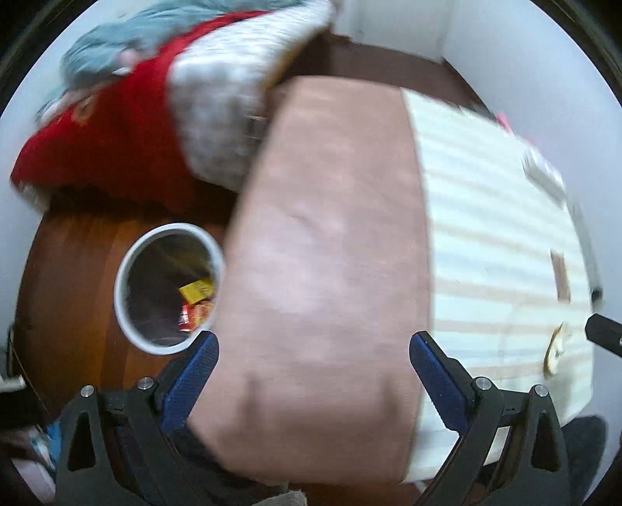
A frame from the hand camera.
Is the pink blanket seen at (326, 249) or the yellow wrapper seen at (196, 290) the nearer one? pink blanket
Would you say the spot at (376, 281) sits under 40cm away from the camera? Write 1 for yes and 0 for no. 1
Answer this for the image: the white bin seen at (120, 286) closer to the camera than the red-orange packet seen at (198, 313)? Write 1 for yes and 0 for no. 1
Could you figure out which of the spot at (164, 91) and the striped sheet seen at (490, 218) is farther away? spot at (164, 91)
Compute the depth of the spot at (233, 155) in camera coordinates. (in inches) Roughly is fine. 18
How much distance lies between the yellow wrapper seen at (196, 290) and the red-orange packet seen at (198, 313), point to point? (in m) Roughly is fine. 0.06
